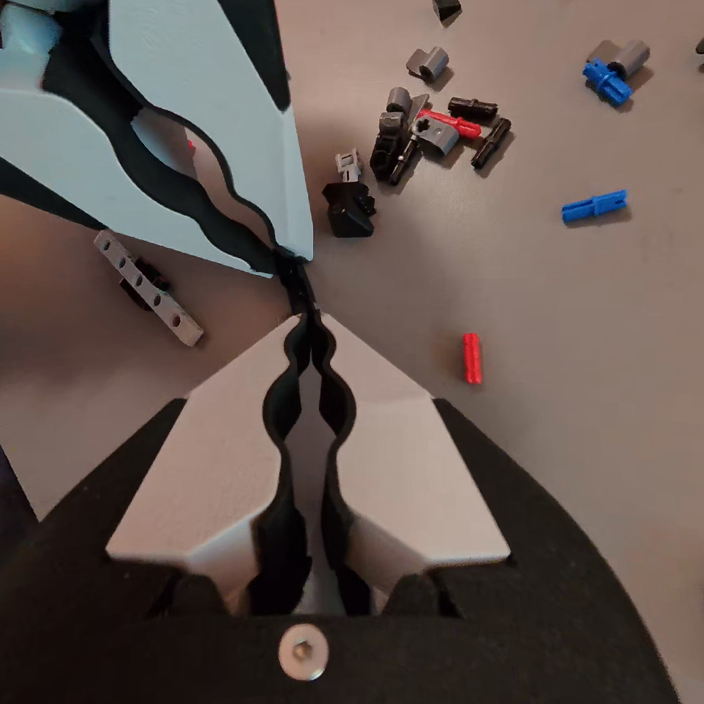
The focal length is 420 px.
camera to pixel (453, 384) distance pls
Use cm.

It's 13.9 cm away.

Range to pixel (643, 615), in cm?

About 11.3 cm from the camera.

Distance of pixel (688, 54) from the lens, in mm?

Maybe 136 mm.

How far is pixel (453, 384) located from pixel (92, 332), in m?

It's about 0.173 m.

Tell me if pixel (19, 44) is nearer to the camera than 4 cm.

No.

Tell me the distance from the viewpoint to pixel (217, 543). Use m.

0.063 m from the camera.

